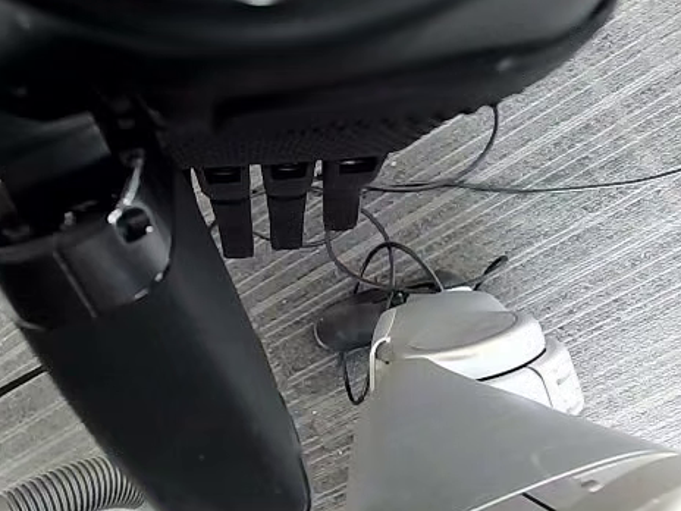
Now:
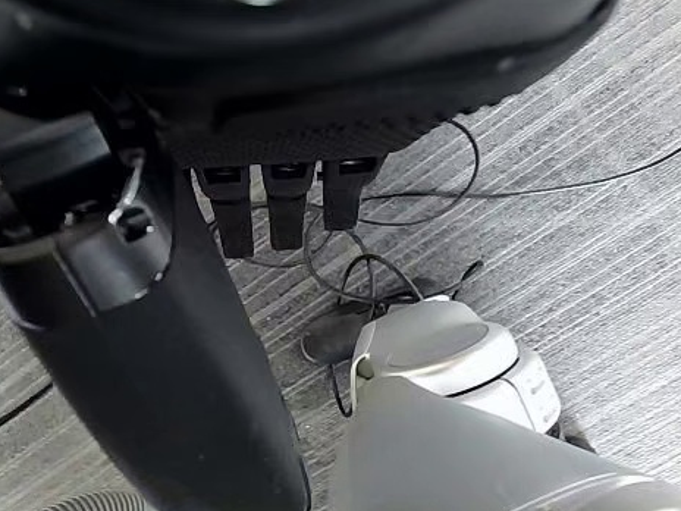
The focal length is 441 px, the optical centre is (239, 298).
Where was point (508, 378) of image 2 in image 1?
[534, 367]
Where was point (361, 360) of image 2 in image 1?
[381, 343]
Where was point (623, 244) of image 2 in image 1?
[650, 250]
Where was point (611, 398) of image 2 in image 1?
[624, 405]
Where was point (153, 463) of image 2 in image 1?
on the gripper
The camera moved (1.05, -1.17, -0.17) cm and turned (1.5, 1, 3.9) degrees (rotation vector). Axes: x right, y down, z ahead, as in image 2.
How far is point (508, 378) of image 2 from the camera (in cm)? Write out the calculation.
In image 1: (534, 367)
Lens distortion: small
With the camera's turn undone = (534, 367) rotated by (-1.5, -1, -3.9) degrees = (528, 358)
Disparity in x = 528 - 508 = 20 px
Pixels from centre = 528 - 239 = 289 px
Depth = (focal length × move right - pixels from centre × move ahead) / disparity = (441 × 1.05 - 289 × (-0.17)) / 20 = (463.05 - (-49.13)) / 20 = 512.18 / 20 = 25.6 cm
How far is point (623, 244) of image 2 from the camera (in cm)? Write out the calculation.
In image 1: (650, 250)
Lens distortion: small
With the camera's turn undone = (650, 250) rotated by (-1.5, -1, -3.9) degrees = (631, 235)
Disparity in y = 235 - 244 = -9 px, too small to triangulate
Estimated depth ≈ 53.6 cm
